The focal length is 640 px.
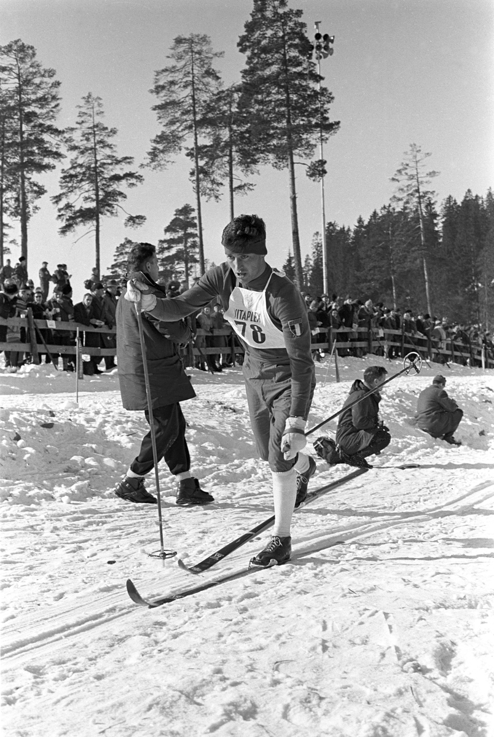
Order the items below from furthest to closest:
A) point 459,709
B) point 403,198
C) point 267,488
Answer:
point 403,198, point 267,488, point 459,709

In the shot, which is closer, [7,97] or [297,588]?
[297,588]

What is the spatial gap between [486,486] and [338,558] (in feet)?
10.0

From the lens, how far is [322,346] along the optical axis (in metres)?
18.3

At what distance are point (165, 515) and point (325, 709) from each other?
331 centimetres

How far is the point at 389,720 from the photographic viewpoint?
2059mm

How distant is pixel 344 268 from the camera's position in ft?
251

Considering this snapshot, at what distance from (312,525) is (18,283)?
39.6ft

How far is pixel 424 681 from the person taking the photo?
231 cm

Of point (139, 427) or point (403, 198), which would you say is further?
point (403, 198)

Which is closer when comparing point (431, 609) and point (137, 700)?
point (137, 700)

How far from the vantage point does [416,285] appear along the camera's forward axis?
213ft

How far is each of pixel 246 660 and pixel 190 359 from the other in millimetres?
11738

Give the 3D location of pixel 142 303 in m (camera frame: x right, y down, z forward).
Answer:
(-0.70, -0.43, 4.26)

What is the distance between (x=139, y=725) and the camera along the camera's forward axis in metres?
2.01

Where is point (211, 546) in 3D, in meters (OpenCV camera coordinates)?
(-0.24, 1.20, 4.31)

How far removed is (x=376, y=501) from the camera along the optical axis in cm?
594

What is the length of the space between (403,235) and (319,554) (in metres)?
51.5

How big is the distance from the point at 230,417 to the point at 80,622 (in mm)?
6230

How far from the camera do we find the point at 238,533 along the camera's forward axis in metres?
4.65

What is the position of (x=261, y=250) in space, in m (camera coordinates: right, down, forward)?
(0.09, -0.72, 3.92)

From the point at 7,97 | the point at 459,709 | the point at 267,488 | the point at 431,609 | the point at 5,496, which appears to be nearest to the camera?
the point at 459,709

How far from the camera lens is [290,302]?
12.6ft
